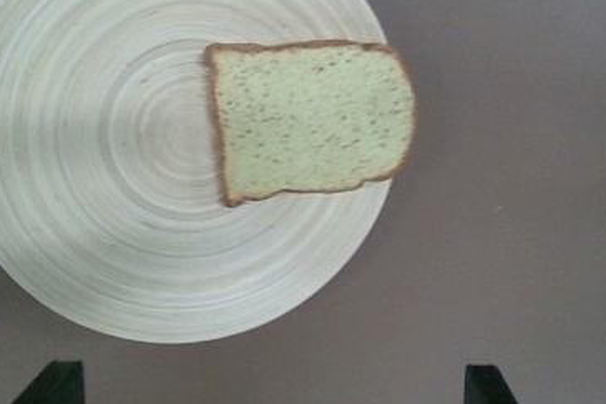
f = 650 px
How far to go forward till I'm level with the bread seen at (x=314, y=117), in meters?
0.29 m
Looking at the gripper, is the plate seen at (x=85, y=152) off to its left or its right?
left
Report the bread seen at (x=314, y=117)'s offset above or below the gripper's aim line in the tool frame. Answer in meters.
up by 0.05 m
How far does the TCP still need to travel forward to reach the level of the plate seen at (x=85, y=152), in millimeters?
275 mm
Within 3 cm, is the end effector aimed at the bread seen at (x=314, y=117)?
no
